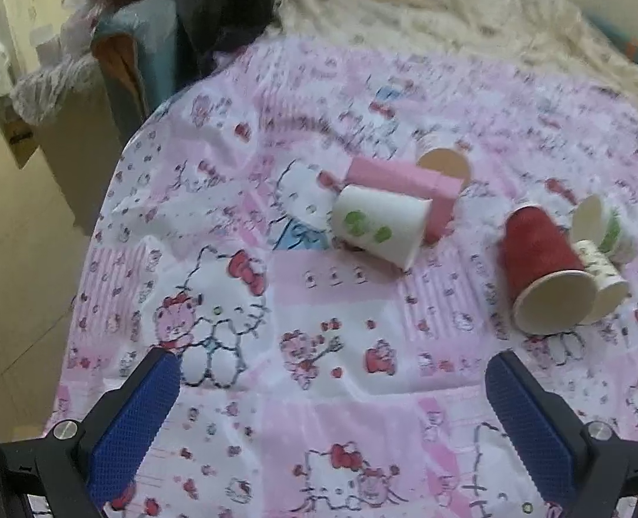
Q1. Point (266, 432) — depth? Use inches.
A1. 9.3in

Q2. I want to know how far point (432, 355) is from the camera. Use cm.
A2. 28.6cm

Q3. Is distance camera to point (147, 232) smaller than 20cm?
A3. nope

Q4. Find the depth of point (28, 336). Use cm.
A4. 77.8cm

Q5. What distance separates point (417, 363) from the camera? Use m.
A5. 0.282m

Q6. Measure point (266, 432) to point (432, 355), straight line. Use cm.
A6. 14.8cm

